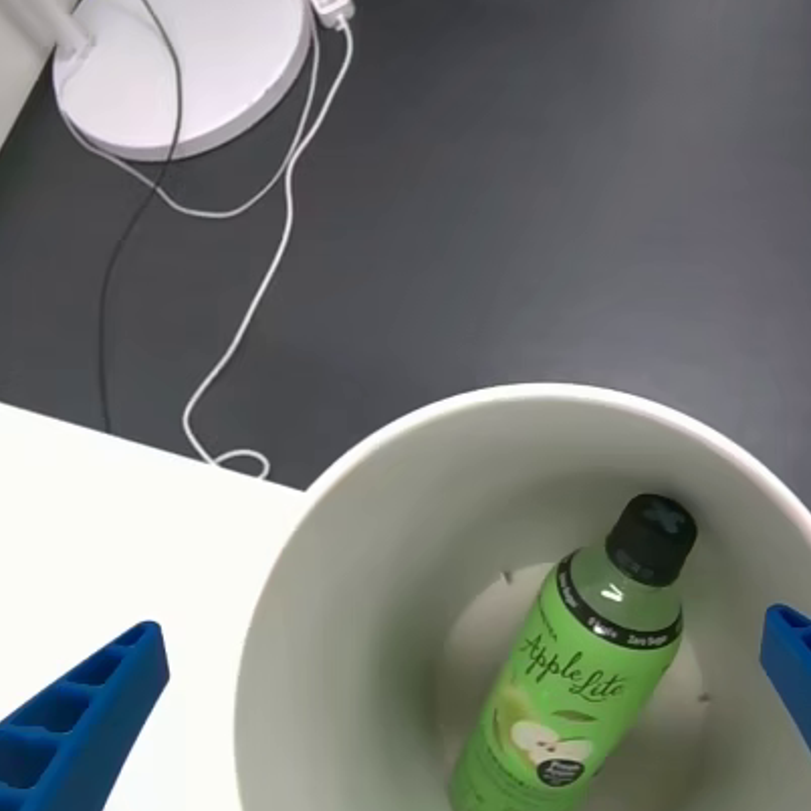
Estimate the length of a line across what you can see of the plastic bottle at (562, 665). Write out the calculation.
Actual size ≈ 6.0 cm
Edges: (515, 643), (644, 705)
Size in the image = √((644 − 515)² + (705 − 643)²) = 143 px
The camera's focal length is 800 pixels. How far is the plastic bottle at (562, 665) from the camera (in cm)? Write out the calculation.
Depth = focal length × actual size / size in the image = 800 × 6.0 / 143 = 33.6 cm
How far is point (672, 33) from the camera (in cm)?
148.2
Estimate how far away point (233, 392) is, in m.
1.358
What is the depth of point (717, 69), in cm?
143.6
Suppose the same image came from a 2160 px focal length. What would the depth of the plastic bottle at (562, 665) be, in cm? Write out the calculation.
Depth = focal length × actual size / size in the image = 2160 × 6.0 / 143 = 90.6 cm
